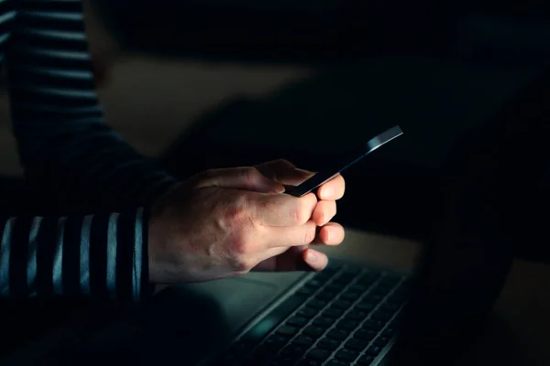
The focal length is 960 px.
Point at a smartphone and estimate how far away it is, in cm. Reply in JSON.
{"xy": [333, 174], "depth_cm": 75.0}
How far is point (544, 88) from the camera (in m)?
0.815
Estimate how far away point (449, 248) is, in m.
0.794
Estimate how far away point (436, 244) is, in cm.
78.9
